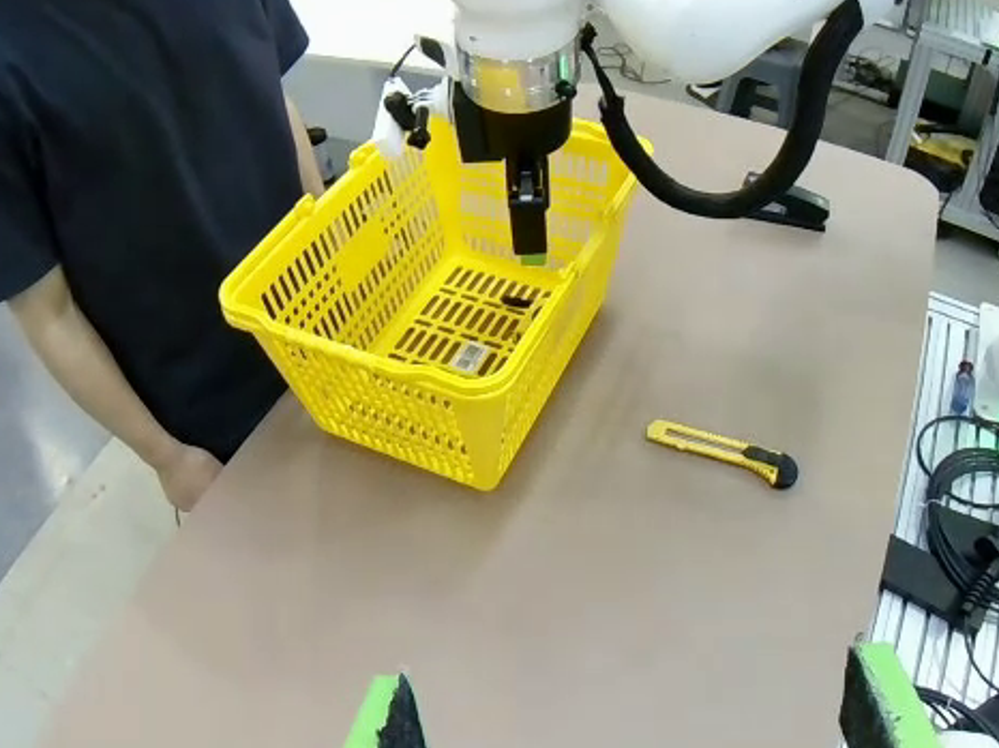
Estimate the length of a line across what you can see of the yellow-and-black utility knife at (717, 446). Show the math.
Physical span ≈ 14.4 cm
Edges: (652, 422), (796, 477)
Span in pixels = √((796 − 652)² + (477 − 422)²) = 154 px
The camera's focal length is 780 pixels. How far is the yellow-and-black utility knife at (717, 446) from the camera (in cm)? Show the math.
Depth = focal length × physical span / span in pixels = 780 × 14.4 / 154 = 72.9 cm
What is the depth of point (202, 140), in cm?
65.2
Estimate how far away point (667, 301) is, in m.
0.836
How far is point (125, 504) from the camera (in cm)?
170.1
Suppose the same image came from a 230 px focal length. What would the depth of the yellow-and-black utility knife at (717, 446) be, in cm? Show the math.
Depth = focal length × physical span / span in pixels = 230 × 14.4 / 154 = 21.5 cm
